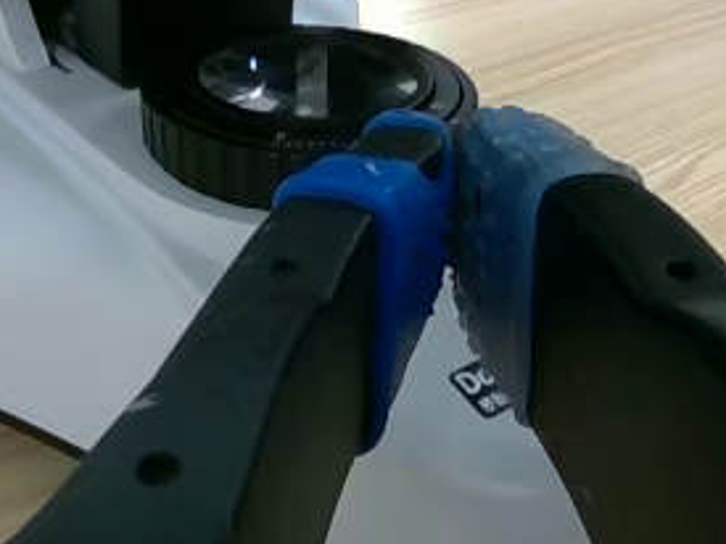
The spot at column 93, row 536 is 11.5 cm above the table.
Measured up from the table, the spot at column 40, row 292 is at 5.1 cm.
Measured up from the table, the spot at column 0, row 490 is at 0.0 cm.
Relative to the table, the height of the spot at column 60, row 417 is 2.3 cm.
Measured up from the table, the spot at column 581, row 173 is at 11.6 cm.
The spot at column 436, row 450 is 5.5 cm above the table.
